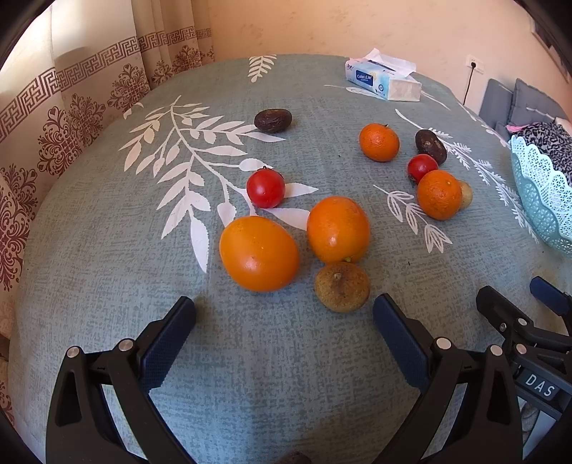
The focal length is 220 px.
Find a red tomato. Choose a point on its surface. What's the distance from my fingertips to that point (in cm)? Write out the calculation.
Where the fingertips would meet: at (283, 293), depth ≈ 13.1 cm
Red tomato: at (265, 188), depth ≈ 14.1 cm
Ahead = object depth − fingertip depth = 14.1 − 13.1 = 1.0 cm
Right of the fingertips ≈ -1.1 cm
Down from the fingertips ≈ -6.6 cm
Straight-line distance = √(ahead² + right² + down²) = √(1.0² + (-1.1)² + (-6.6)²) = 6.8 cm
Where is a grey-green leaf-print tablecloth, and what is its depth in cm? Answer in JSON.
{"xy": [107, 250], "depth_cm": 13.2}
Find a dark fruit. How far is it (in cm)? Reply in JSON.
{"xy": [430, 146], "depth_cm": 17.1}
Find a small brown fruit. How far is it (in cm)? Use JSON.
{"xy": [341, 286], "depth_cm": 9.8}
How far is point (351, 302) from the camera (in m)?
0.097
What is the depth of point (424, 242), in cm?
13.3
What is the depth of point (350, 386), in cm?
8.4
